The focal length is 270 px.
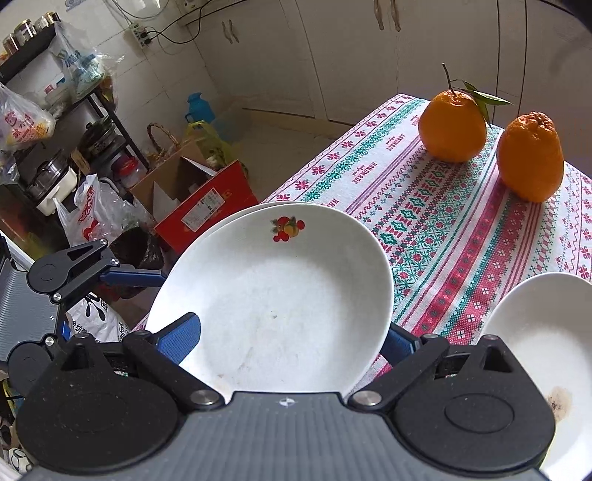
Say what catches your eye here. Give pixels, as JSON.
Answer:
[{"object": "white bowl", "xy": [547, 355]}]

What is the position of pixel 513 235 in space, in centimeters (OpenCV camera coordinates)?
(21.5, -1.8, 19.5)

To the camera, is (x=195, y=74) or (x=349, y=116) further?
(x=195, y=74)

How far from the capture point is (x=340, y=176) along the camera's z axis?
0.292 meters

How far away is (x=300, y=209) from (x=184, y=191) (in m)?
0.940

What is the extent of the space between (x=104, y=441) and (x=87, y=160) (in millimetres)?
1529

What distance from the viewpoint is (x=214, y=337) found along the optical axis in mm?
173

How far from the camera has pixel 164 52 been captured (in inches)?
47.05

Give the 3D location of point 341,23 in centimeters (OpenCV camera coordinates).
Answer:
(20.3, -85.5, 74.0)

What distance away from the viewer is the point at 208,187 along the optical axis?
73.9 centimetres

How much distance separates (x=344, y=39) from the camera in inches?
31.40

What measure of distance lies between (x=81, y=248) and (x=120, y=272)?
50 mm

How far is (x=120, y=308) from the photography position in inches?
33.02

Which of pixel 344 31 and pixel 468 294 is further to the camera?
pixel 344 31

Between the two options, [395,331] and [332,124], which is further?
[332,124]

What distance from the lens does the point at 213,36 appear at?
1159mm

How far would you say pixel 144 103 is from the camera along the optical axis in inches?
51.36

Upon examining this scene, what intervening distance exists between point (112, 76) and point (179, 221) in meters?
0.804
